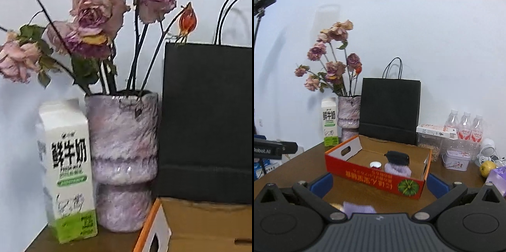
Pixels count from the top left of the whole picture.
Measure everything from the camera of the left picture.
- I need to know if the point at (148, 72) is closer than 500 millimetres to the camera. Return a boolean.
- false
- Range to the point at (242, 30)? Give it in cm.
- Maybe 62.3 centimetres.
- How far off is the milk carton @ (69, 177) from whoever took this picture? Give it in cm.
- Approximately 56.5 centimetres.
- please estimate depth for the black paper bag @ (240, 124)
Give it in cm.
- Roughly 54.3 centimetres.
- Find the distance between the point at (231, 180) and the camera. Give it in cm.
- 55.5 centimetres or so.
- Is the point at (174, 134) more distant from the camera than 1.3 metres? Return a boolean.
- false
